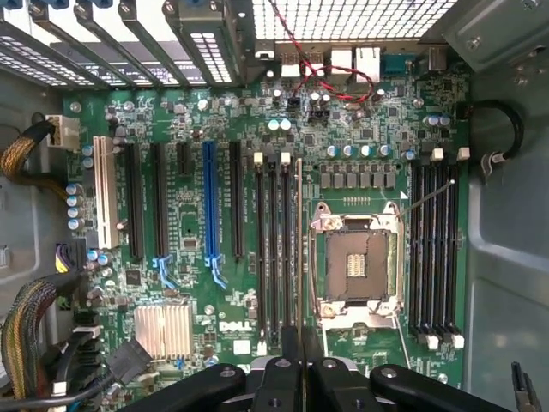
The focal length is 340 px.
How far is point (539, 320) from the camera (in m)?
0.205
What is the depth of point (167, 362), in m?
0.281
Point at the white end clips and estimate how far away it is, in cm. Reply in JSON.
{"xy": [258, 158], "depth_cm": 25.2}
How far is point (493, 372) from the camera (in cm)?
25.0
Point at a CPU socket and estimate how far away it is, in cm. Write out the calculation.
Location: (355, 266)
Endpoints: (355, 324), (357, 215)
Size in pixels = sqrt((357 - 355)^2 + (324 - 215)^2) = 109 px
Physical size: about 8.7 cm
Distance = focal length * physical size / size in pixels = 340 * 8.7 / 109 = 27.1 cm
